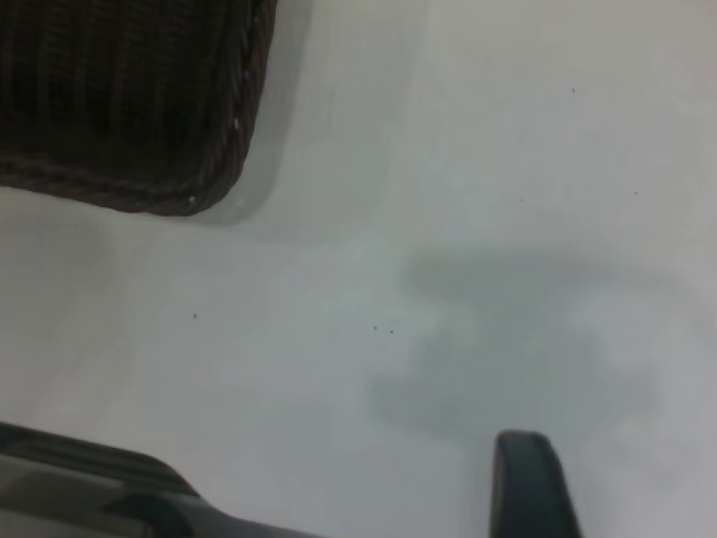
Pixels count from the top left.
(1) Please determine how far apart the spot at <47, 136> and the spot at <509, 75> are. [inches] Leave out the unit.
Solution: 10.2
(2) How far back from the lens is the spot at <222, 94> in inches? Leave out the unit.
Solution: 15.3
(3) What's the range from the camera to the spot at <642, 27> in inches? Leave out the unit.
Solution: 18.9
(4) For this image, determine the depth of the spot at <661, 131>. [inches] Leave out the unit.
Solution: 18.9
(5) Now find how far the spot at <642, 27> is from the spot at <28, 346>. [inches] Leave out the unit.
Solution: 15.9
(6) What distance is there between the spot at <661, 131> and the spot at <222, 94> in inches? Leave out the unit.
Solution: 10.1
(7) I want to know how far the spot at <28, 346> is from the camera. [inches] Leave out the unit.
Solution: 19.1
